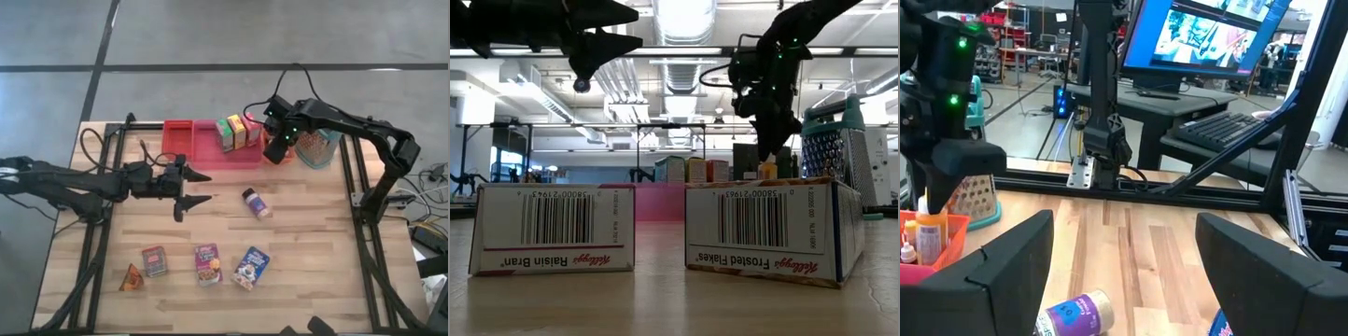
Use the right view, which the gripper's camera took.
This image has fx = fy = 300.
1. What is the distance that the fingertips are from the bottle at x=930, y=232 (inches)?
I estimate 13.4 inches.
